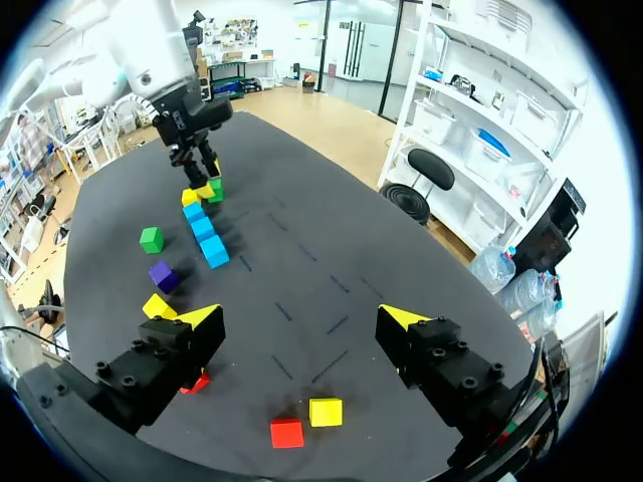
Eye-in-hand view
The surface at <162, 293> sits 24 centimeters from the camera.
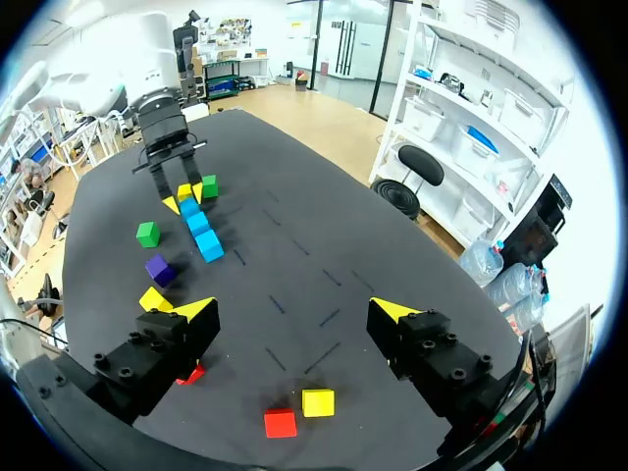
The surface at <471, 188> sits 115 centimeters from the camera.
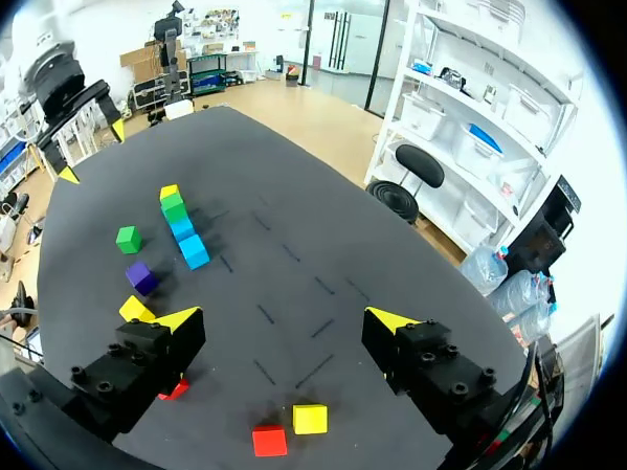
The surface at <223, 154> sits 45 centimeters from the camera.
